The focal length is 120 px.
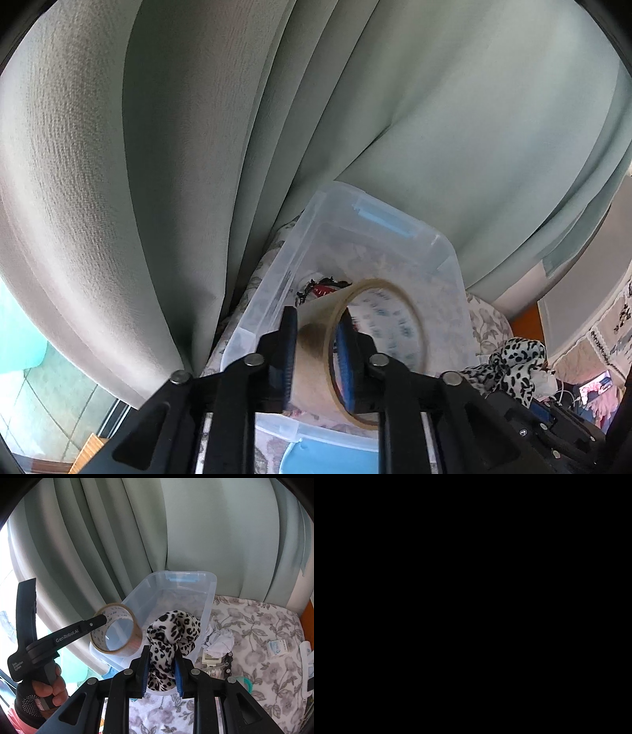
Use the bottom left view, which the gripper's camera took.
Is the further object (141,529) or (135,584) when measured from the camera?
(135,584)

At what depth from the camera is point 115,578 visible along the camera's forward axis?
37.2 centimetres

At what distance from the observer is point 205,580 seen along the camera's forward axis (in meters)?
0.302

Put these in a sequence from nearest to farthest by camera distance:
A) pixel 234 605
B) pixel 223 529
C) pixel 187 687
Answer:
pixel 187 687, pixel 223 529, pixel 234 605

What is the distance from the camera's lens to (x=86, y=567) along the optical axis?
10.33 inches

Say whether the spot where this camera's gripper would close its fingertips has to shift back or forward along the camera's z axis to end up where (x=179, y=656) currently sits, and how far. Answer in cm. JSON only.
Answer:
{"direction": "back", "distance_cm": 3.3}

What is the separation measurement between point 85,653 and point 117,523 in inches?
16.84

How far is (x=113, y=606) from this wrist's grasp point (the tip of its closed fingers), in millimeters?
123

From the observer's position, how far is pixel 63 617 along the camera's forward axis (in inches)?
8.67

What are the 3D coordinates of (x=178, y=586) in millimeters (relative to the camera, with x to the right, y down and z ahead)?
(61, -93, 362)

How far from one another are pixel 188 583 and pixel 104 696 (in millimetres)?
337

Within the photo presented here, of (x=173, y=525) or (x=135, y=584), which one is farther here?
(x=135, y=584)

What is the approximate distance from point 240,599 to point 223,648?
25.2 cm

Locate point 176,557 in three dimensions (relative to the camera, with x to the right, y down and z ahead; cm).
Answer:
(5.8, -19.3, 36.2)

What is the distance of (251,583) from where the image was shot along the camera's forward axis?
30.4 cm

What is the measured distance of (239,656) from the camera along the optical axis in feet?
0.868

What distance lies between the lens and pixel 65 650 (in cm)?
69.3

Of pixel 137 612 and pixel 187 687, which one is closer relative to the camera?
pixel 187 687

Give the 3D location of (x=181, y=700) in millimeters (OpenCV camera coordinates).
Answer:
(52, 203, 237)

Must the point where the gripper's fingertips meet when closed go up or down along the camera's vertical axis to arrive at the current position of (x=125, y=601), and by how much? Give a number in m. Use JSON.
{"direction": "up", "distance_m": 0.075}

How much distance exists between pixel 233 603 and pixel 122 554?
0.436m

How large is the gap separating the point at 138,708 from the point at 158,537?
1.648ft

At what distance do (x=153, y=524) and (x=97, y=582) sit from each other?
24.7 cm

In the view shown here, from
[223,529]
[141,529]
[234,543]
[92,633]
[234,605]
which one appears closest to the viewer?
[92,633]

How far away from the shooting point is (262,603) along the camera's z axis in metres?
0.334

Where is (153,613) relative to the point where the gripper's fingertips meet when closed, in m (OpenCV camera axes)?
(-0.023, -0.049, 0.346)

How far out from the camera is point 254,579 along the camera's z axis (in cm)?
28.8
